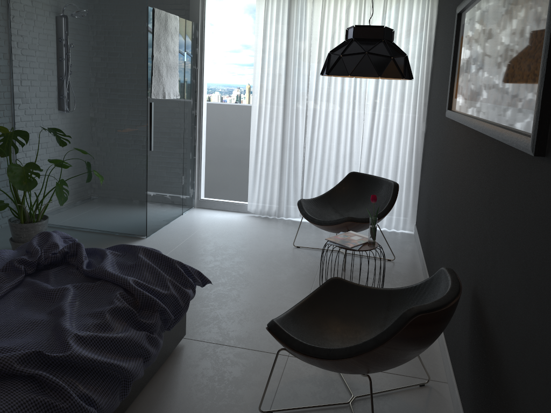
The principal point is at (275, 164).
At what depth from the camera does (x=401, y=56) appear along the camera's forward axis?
2.94 metres

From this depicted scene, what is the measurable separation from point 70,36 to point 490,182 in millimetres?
3806

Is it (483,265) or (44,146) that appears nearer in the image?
(483,265)

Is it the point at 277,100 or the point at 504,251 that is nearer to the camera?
the point at 504,251

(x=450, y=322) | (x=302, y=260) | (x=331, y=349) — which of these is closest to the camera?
(x=331, y=349)

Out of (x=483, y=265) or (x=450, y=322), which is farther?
(x=450, y=322)

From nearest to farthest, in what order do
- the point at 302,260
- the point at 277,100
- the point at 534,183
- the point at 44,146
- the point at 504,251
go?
the point at 534,183
the point at 504,251
the point at 302,260
the point at 44,146
the point at 277,100

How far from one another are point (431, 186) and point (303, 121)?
5.39ft

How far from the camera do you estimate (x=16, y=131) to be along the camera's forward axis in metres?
3.94

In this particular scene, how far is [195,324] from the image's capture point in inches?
116

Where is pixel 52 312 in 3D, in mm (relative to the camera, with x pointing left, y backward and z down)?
(900, -1918, 598)

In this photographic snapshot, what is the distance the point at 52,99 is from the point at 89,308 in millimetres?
3062

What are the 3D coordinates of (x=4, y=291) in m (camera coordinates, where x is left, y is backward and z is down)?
(1.21, -2.12, 0.57)

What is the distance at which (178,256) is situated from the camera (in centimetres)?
405

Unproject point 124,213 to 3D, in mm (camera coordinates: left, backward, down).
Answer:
(1421, -4476, 463)

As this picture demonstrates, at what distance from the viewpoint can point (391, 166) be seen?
503 centimetres

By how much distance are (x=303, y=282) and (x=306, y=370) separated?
1138 mm

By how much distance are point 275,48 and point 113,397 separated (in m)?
3.94

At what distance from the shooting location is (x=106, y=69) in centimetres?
429

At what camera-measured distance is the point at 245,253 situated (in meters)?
4.21

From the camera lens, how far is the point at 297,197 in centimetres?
527

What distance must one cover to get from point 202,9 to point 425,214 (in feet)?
10.5

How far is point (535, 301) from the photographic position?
1.37m
